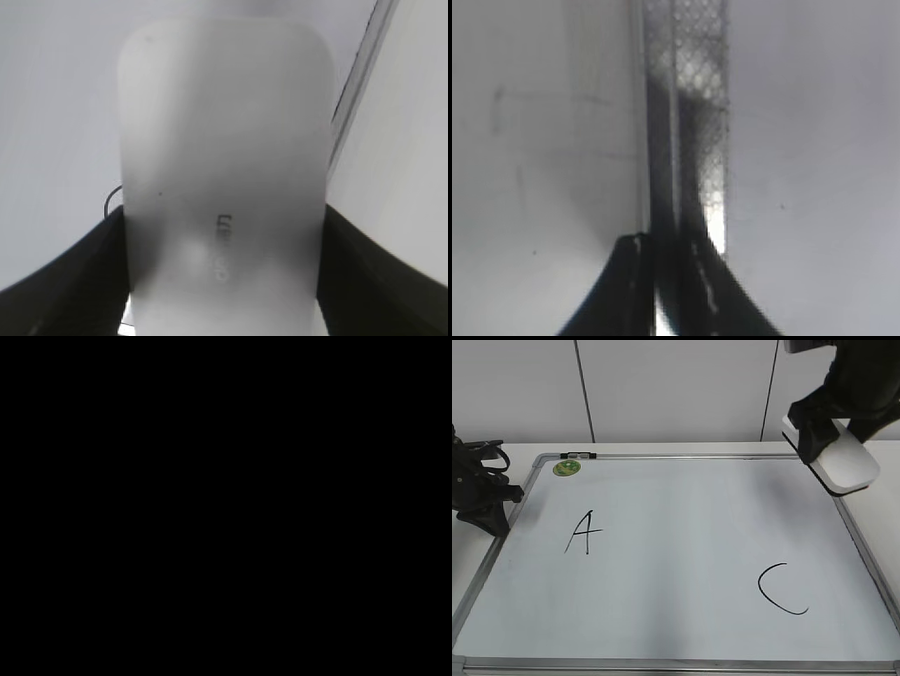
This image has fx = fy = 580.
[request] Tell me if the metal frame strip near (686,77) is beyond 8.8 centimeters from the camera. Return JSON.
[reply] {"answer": true}
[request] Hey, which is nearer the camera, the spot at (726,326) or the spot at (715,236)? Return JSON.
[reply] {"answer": "spot at (726,326)"}
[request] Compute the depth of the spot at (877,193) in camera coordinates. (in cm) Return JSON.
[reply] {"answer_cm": 13.0}
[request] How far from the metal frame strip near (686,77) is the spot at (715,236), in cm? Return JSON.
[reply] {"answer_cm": 3.6}
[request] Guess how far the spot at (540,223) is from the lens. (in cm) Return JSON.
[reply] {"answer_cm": 12.3}
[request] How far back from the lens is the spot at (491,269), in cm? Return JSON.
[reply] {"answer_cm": 12.6}
